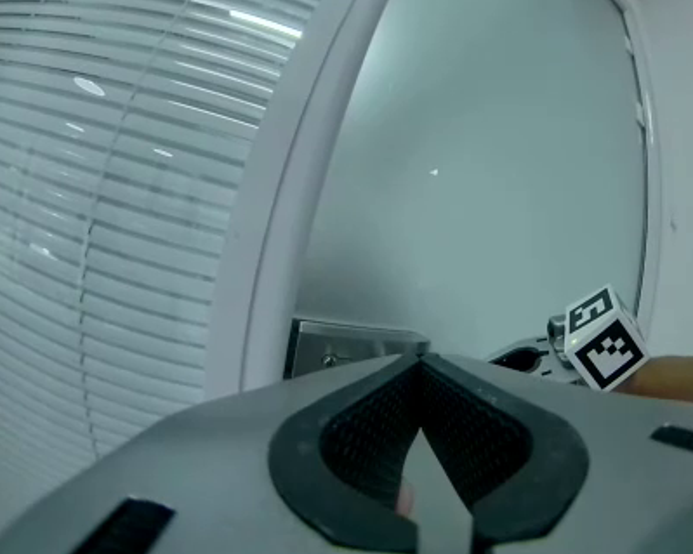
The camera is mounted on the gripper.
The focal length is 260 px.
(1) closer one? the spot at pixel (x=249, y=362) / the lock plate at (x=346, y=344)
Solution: spot at pixel (x=249, y=362)
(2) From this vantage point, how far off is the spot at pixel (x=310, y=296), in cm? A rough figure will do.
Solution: 29
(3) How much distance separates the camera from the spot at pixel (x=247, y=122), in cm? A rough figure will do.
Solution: 21
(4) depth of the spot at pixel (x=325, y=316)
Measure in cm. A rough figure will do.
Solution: 30
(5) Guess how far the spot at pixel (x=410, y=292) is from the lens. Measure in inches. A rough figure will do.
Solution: 13
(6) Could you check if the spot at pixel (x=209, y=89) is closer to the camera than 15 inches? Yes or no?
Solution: Yes.
